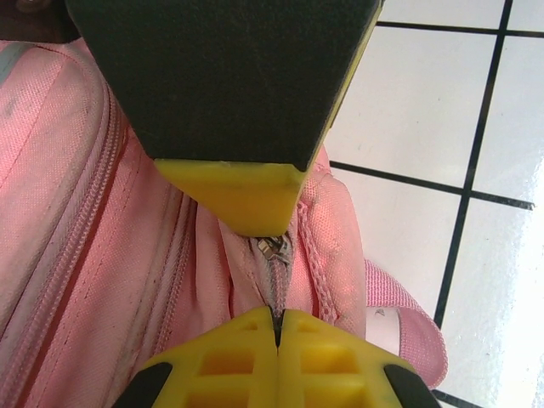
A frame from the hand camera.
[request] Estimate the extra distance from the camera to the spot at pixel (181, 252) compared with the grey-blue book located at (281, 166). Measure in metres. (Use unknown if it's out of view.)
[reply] unknown
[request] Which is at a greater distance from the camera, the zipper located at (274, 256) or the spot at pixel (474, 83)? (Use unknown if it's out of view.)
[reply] the spot at pixel (474, 83)
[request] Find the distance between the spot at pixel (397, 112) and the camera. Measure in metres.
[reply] 0.196m
